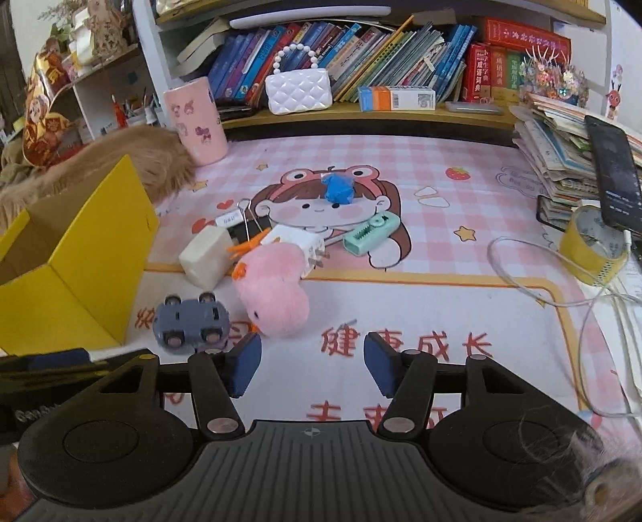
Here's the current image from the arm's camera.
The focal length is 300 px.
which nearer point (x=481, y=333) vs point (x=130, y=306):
Point (x=481, y=333)
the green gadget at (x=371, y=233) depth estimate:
293 mm
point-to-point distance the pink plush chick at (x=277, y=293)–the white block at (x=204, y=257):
95 mm
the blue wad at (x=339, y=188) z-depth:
347 mm
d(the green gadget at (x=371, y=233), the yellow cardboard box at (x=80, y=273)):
279 mm
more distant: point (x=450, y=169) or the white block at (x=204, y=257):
Point (x=450, y=169)
